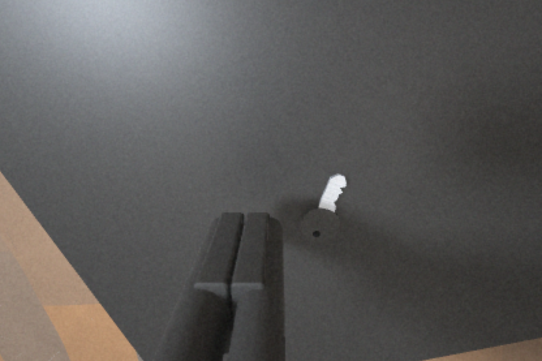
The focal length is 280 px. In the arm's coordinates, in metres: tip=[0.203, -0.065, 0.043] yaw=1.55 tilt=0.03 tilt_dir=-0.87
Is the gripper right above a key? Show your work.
Key: at (325, 211)
Going straight down, the gripper lands at: (255, 199)
Offset right in the image ≈ 0.034 m
Offset up in the image ≈ -0.004 m
Image right, in the arm's axes = (cos(yaw), sin(yaw)) = (cos(1.55), sin(1.55)) = (0.021, 1.000)
Image up, in the arm's axes = (-sin(yaw), cos(yaw)) = (-1.000, 0.021)
Move = offset right * image right + offset up * image up = 0.034 * (0.021, 1.000) + (-0.004) * (-1.000, 0.021) = (0.005, 0.034) m
New position = tip + move = (0.203, -0.065) + (0.005, 0.034) = (0.208, -0.031) m
Distance to move = sqrt(0.005^2 + 0.034^2) = 0.034 m
Lined up (within 0.02 m)? 0.034 >= 0.02, so no
